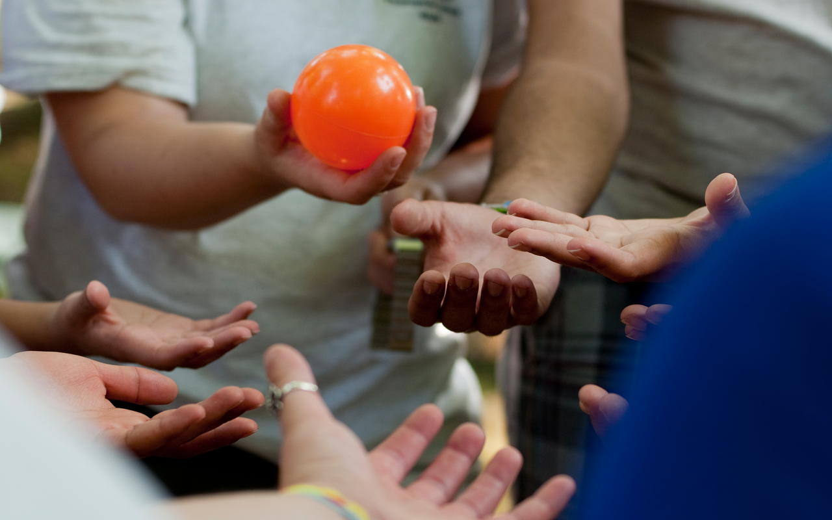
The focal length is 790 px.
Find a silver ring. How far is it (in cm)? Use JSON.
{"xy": [283, 391], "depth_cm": 30.5}
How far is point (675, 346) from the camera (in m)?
0.24
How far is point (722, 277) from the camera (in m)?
0.24
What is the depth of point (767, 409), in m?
0.23
